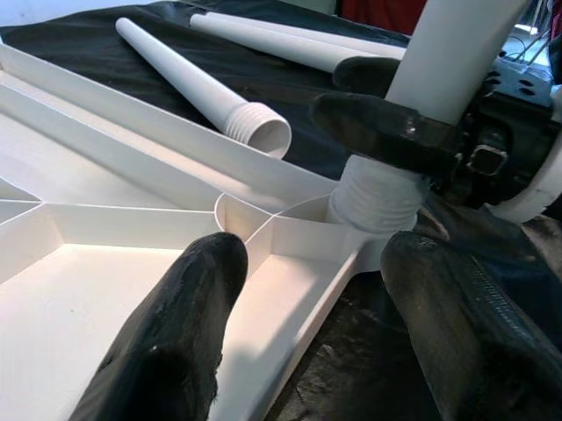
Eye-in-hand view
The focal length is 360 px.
Estimate how far from the lens the surface at x=182, y=140 is. [centimeters]
28 cm

Estimate the distance from the camera to the surface at x=3, y=281. [centimeters]
20 cm

camera to the surface at x=119, y=54 distance pls
[centimeters]
47 cm

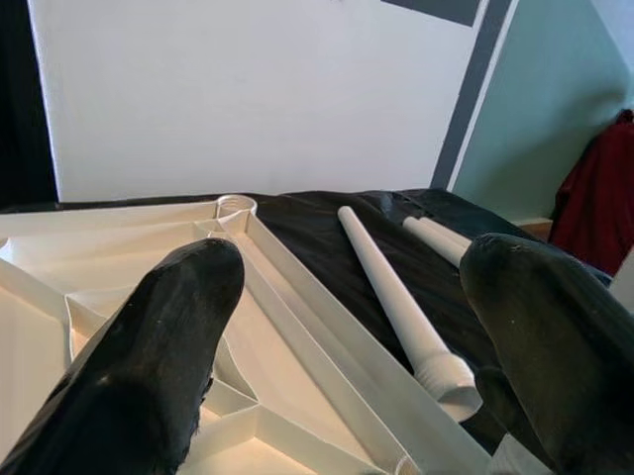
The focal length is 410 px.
Estimate how far from the lens the surface at x=365, y=196 is. [centimeters]
80 cm

Estimate the distance from the camera to the surface at x=584, y=299. [centimeters]
7 cm

camera to the surface at x=122, y=61 distance pls
[centimeters]
58 cm

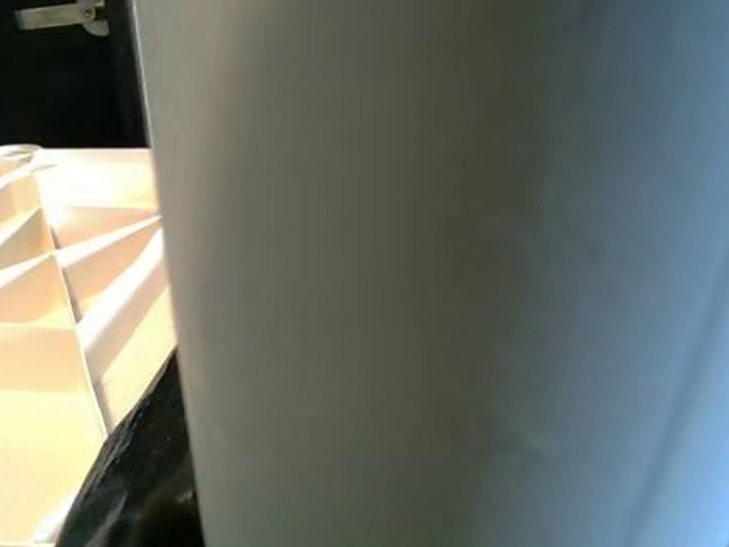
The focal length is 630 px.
Estimate how far from the lens the surface at x=512, y=299 is. [centimeters]
5 cm

Estimate the distance from the camera to the surface at x=544, y=86. [centimeters]
4 cm

camera to the surface at x=124, y=439 distance pls
[centimeters]
7 cm

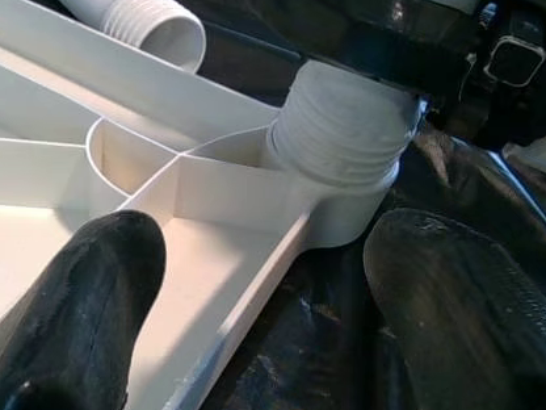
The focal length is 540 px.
Estimate how far from the lens the surface at x=209, y=45 is. [centimeters]
32 cm

Estimate the distance from the camera to the surface at x=92, y=114. [centimeters]
20 cm

camera to the surface at x=292, y=230 distance pls
[centimeters]
18 cm

